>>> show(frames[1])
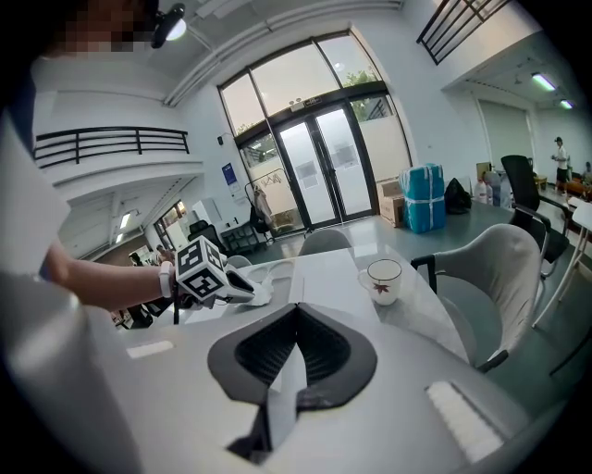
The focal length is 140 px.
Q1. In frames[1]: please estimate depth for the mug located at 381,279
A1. Depth: 0.27 metres.

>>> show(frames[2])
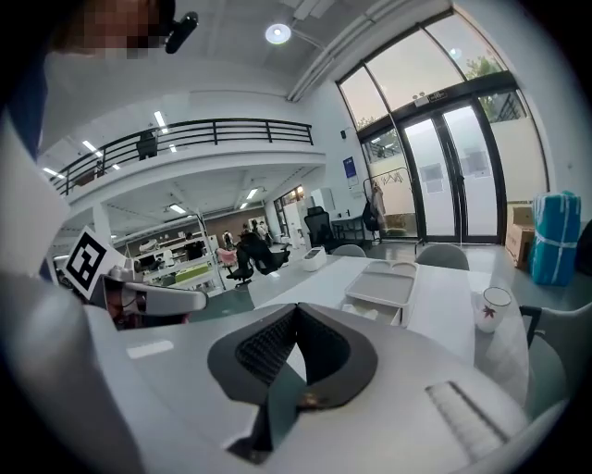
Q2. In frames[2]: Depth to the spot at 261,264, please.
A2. Roughly 2.02 metres from the viewpoint.

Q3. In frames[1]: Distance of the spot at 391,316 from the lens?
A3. The spot at 391,316 sits about 0.25 metres away.

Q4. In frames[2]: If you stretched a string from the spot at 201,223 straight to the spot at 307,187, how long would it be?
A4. Approximately 3.32 metres.

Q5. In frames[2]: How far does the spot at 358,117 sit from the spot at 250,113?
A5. It's about 2.58 metres.

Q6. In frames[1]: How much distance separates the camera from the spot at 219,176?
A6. Depth: 2.85 metres.

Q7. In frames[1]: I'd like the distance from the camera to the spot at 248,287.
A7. I'd say 0.33 metres.

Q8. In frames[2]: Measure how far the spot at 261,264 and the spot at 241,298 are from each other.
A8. Best guess: 0.79 metres.

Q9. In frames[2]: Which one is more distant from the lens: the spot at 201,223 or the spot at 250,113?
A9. The spot at 250,113 is deeper.

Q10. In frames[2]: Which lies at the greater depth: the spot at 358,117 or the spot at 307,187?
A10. The spot at 307,187.

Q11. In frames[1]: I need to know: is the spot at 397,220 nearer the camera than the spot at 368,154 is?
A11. yes

